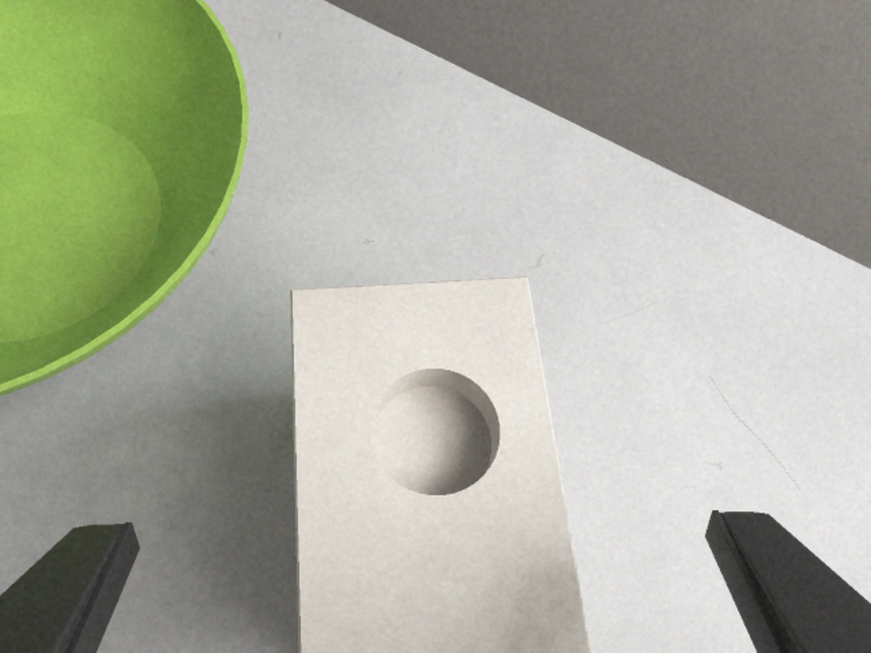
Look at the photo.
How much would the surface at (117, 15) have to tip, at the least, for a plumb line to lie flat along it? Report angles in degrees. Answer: 35
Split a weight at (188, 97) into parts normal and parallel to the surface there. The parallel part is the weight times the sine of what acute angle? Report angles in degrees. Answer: 51
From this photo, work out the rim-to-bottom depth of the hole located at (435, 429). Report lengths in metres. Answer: 0.011
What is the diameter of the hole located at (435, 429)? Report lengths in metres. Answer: 0.025
